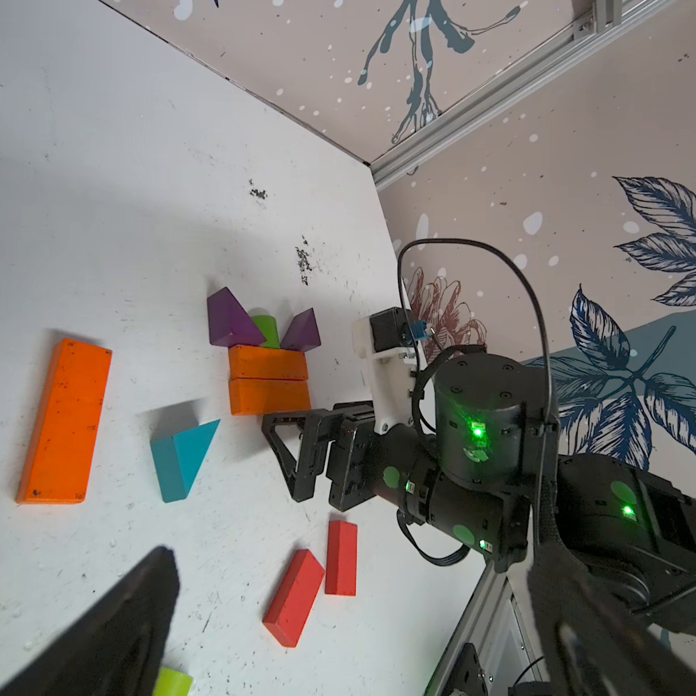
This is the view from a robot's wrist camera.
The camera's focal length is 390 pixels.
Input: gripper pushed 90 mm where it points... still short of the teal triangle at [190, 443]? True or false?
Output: true
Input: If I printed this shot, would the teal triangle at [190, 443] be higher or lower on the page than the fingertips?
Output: higher
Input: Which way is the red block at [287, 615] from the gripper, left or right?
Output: left
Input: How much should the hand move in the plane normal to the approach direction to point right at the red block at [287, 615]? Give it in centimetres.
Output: left 5.2 cm, down 23.4 cm
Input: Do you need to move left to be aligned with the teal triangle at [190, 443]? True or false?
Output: true
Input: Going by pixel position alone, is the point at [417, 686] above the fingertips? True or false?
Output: false
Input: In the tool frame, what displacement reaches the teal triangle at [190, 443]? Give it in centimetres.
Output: left 11.2 cm, down 9.4 cm, forward 14.9 cm
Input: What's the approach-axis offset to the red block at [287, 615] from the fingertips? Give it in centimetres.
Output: approximately 12.2 cm
